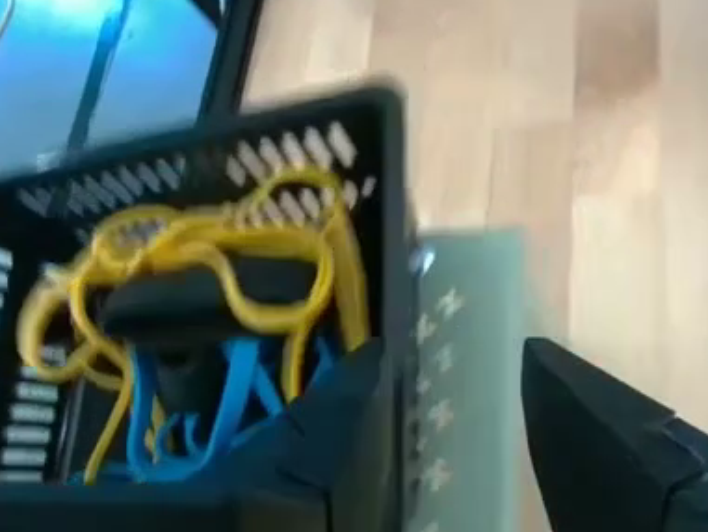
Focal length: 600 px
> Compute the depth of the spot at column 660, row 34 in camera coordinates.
34.0 centimeters.
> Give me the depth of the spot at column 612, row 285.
30.7 centimeters.
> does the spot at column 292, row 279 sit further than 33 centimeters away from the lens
No.
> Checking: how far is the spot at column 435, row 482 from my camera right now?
16.4 centimeters.
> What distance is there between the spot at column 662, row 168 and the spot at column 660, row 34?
8.9 centimeters.
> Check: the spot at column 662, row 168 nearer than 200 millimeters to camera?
No.
